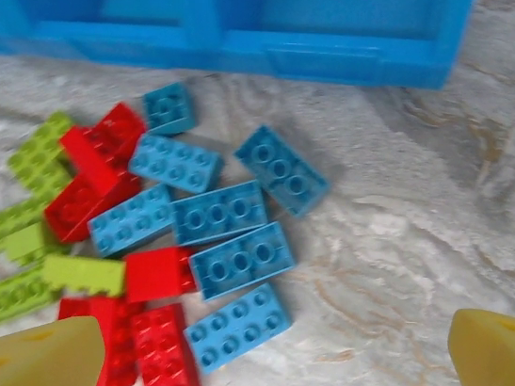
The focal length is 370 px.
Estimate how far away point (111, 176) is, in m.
0.261
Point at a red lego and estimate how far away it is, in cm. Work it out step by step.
Pixel: (167, 362)
Opposite edges: (139, 364), (190, 351)
Size in the image = sqrt((190 - 139)^2 + (364 - 351)^2) = 53 px
True size: about 3.5 cm
Distance from the camera = focal length * true size / size in the image = 370 * 3.5 / 53 = 24.4 cm
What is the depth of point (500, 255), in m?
0.228
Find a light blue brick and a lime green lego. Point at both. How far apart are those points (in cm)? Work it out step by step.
Light blue brick: at (246, 323), depth: about 23.4 cm
Lime green lego: at (93, 276), depth: about 24.9 cm
Gap in the image plane: about 10.8 cm
Depth gap = 24.9 - 23.4 = 1.5 cm
Distance = sqrt(gap in the image plane^2 + depth gap^2) = sqrt(10.8^2 + 1.5^2) = 10.9 cm
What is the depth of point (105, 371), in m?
0.235
